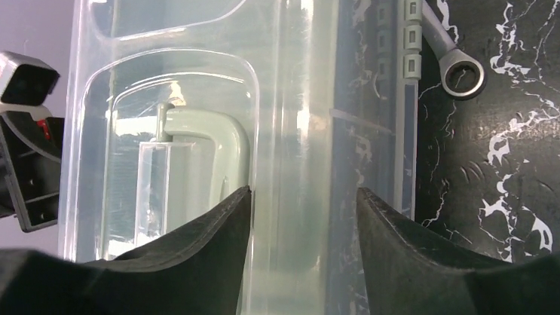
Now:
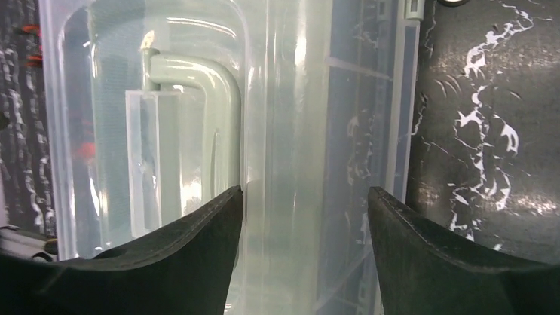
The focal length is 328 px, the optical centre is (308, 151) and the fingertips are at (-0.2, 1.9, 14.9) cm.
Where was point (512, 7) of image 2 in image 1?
[535, 96]
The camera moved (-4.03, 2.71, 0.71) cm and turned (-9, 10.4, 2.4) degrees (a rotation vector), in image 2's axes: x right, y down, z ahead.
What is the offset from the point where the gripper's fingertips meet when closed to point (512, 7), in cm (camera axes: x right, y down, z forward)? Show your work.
Match in image 1: (535, 96)
Lens distortion: small
With the camera's turn undone = (535, 96) rotated by (9, -10.4, -2.4) degrees = (459, 42)
Shift in x = 459 - 512 = -53 px
Pixels from centre = 459 - 308 = 151 px
Depth = (focal length * move right - pixels from centre * move ahead) / shift = (328 * (-4.03) - 151 * 0.71) / (-53) = (-1321.84 - 107.21) / (-53) = -1429.05 / (-53) = 27.0 cm
Right of the camera ~ 17.0 cm
Down from the camera ~ -12.0 cm
Offset = (right, down, depth) - fingertips = (17.0, -12.0, 27.0) - (-0.2, 1.9, 14.9) = (17.2, -13.9, 12.1) cm
Between the fingers? no
